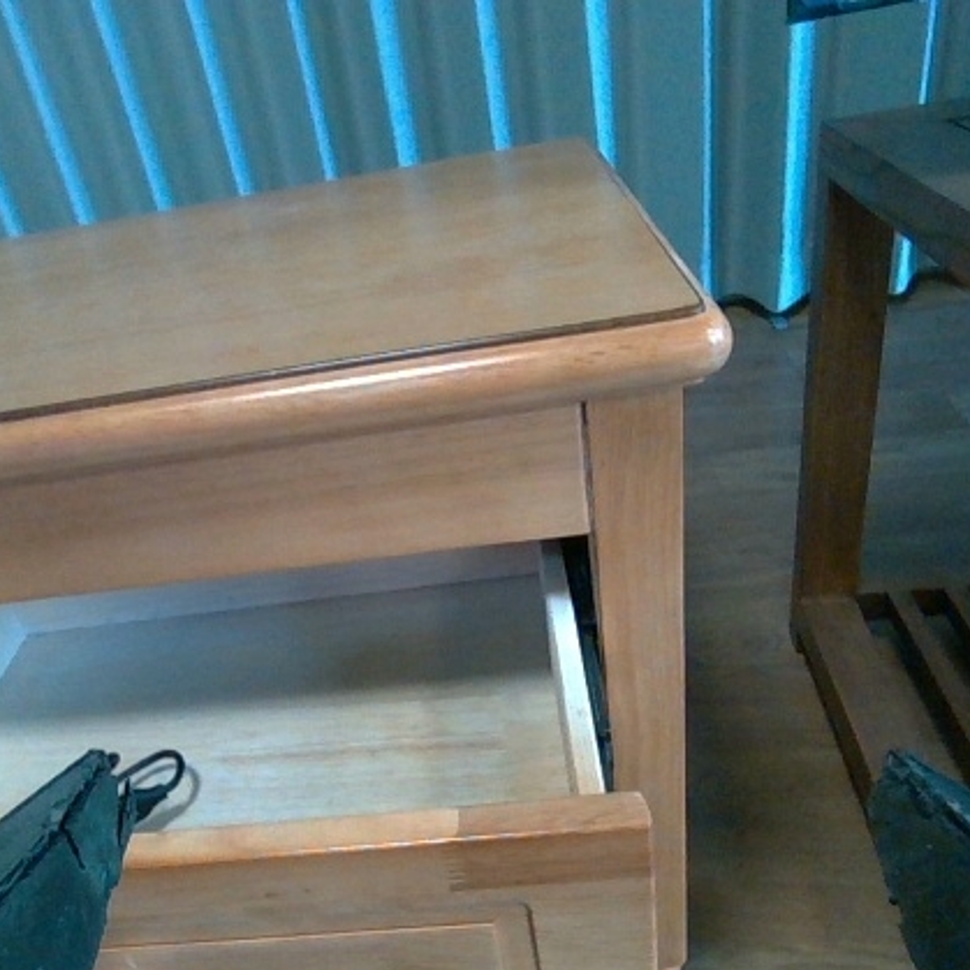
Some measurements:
How far off is the drawer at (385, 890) from whoever took this picture?
Answer: 11.2 inches
How much do the fingers need to go left or right to get in line with the drawer?
Answer: 0.5 inches to the left
In the gripper frame, how far must I translate up or down so I'm aligned with the drawer?
Answer: 6.3 inches down
